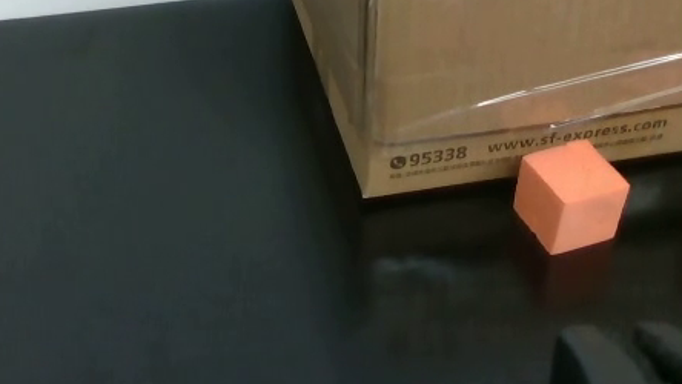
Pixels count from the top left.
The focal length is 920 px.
Teleop here, how wide is the orange cube so I can set the jaws? Tell me briefly.
That'd be about 5cm.

Depth reading at the orange cube? Tell me briefly.
The depth is 43cm.

